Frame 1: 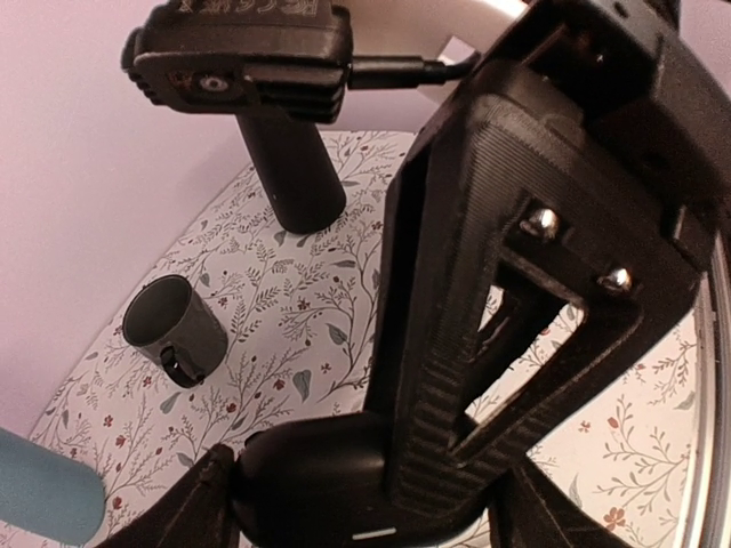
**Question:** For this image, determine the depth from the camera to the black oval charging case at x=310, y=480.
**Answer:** approximately 74 mm

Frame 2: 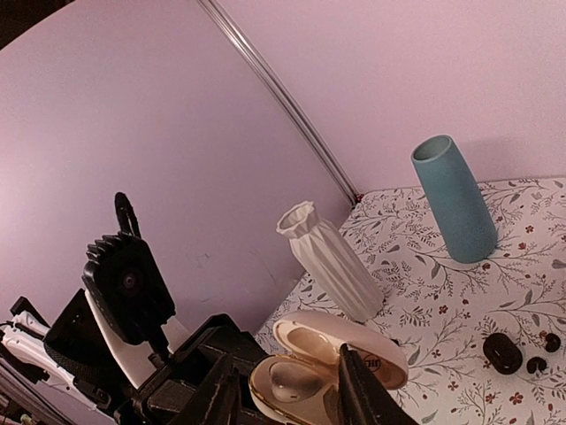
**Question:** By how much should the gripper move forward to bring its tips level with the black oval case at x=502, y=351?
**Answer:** approximately 118 mm

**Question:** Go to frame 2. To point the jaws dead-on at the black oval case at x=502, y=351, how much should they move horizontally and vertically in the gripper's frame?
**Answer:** 278 mm right / 196 mm down

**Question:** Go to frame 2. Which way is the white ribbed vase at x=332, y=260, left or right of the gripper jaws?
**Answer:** right

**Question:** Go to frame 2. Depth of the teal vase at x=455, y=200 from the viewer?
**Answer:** approximately 396 mm

